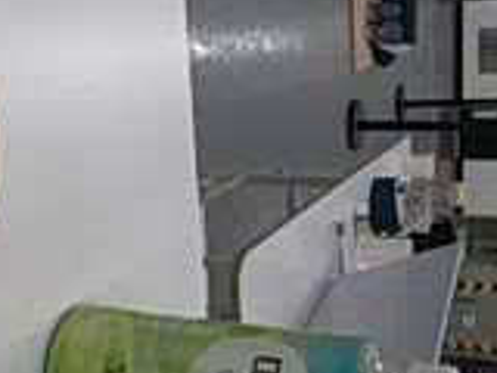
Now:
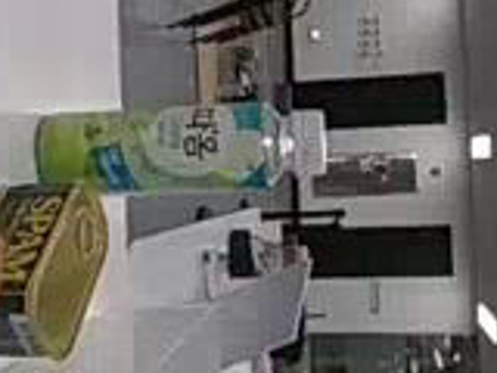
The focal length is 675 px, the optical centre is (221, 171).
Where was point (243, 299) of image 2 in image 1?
[379, 290]
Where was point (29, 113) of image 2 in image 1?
[34, 330]
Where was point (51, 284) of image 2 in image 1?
out of view
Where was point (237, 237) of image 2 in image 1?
[379, 189]
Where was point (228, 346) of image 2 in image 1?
hidden
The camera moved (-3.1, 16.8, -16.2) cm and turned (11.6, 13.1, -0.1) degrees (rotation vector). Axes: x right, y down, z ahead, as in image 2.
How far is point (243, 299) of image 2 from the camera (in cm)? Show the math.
In image 1: (379, 290)
Lens distortion: small
Without the rotation = (379, 290) rotated by (-11.6, -13.1, 0.1) degrees = (225, 433)
Parallax in y = 433 − 299 = 134 px
Pixels from centre = 433 − 171 = 262 px
Depth = (focal length × move down − pixels from centre × move ahead) ÷ parallax = (675 × 16.8 − 262 × (-16.2)) ÷ 134 = (11340 − (-4244.4)) ÷ 134 = 15584.4 ÷ 134 = 116.3 cm
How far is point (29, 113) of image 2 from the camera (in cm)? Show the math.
In image 1: (34, 330)
Lens distortion: small
Without the rotation = (34, 330) rotated by (-11.6, -13.1, 0.1) degrees = (-171, 509)
Parallax in y = 509 − 113 = 396 px
Pixels from centre = 509 − 171 = 338 px
Depth = (focal length × move down − pixels from centre × move ahead) ÷ parallax = (675 × 16.8 − 338 × (-16.2)) ÷ 396 = (11340 − (-5475.6)) ÷ 396 = 16815.6 ÷ 396 = 42.5 cm
